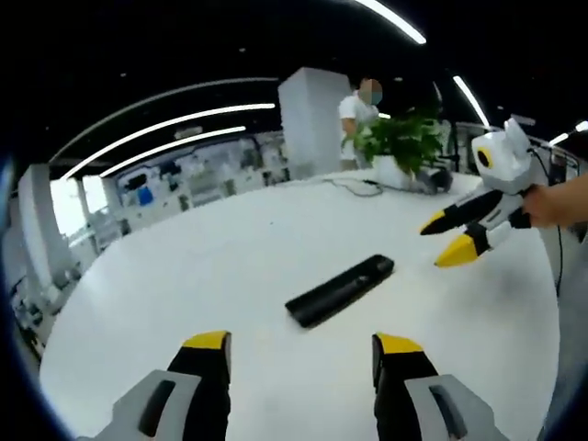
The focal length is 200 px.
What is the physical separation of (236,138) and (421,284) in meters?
4.412

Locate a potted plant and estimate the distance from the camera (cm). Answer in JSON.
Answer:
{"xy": [403, 148], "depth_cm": 55.1}

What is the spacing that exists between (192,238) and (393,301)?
488 millimetres

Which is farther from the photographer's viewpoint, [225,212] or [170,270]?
[225,212]

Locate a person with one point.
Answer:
[360,115]

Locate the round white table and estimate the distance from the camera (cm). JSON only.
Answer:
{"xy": [184, 276], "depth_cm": 29.6}

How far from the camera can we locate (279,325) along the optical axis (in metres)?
0.187

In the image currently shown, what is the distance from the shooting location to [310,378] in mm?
128

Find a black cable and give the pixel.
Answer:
(365, 183)

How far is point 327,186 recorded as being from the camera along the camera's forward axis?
0.826 meters

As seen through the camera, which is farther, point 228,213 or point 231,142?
point 231,142

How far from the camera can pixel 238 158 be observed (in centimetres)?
363.8

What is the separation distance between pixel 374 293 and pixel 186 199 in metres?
2.594

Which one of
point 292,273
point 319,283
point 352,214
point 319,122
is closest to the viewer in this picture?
point 319,283

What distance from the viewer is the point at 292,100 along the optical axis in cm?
294.3

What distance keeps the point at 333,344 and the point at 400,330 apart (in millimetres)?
66

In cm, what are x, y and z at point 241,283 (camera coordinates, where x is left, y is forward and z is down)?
(9.0, 26.4, 6.7)

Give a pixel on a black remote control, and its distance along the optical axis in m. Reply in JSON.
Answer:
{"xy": [340, 290], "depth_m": 0.211}

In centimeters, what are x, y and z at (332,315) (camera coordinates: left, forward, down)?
(-2.9, 19.2, 8.3)

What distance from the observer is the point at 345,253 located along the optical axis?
0.305m

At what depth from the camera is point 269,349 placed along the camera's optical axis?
16.0 centimetres

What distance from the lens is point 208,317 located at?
0.203 metres
